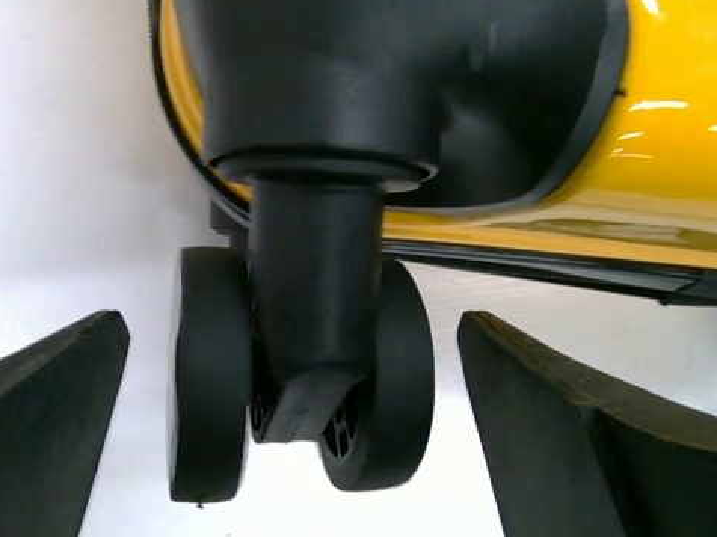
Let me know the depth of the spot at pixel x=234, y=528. 30.3 centimeters or so.
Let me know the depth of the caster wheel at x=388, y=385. 11.8 centimeters or so.
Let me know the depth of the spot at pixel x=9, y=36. 27.6 centimeters or so.
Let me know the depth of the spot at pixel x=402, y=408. 11.9 centimeters or so.
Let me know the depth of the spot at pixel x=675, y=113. 9.7 centimeters or so.
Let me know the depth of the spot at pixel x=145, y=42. 29.2 centimeters or so.
